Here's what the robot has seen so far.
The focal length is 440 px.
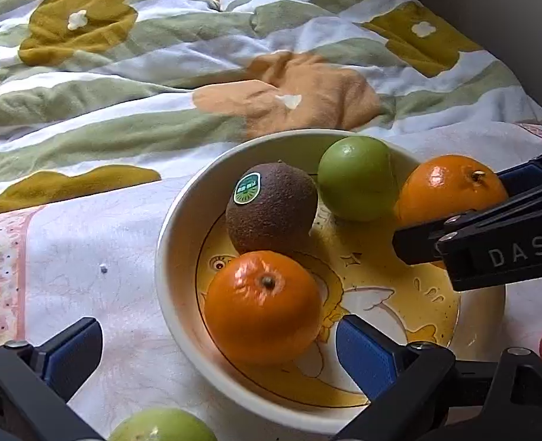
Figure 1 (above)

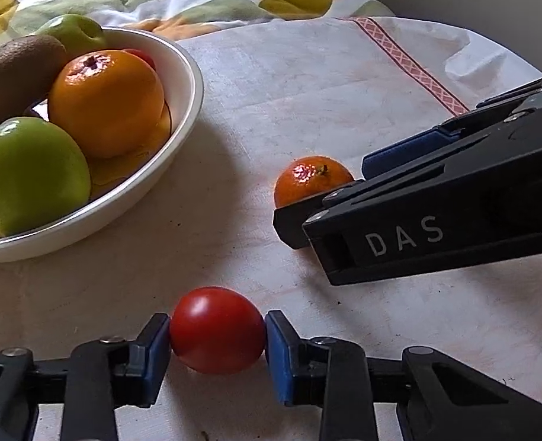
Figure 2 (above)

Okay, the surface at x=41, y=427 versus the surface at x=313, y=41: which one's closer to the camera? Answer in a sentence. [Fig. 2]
The closer one is the surface at x=41, y=427.
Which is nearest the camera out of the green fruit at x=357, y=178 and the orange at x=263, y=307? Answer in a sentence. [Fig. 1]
The nearer one is the orange.
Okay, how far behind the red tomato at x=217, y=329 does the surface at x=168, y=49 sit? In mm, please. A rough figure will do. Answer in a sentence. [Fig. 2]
I'd say 113 millimetres.
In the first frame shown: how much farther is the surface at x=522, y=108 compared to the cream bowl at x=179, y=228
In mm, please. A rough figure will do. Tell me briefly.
Roughly 365 millimetres.
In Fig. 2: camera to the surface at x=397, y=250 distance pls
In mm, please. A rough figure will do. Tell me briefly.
About 101 millimetres.
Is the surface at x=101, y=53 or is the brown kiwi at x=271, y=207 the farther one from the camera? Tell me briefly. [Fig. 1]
Probably the surface at x=101, y=53.
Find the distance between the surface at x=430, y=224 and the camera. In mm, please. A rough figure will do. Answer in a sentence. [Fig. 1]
I'd say 180 millimetres.
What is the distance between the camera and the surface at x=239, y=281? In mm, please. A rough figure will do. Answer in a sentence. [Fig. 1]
Its depth is about 204 millimetres.
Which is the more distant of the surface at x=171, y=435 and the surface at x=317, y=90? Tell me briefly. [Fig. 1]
Farther: the surface at x=317, y=90
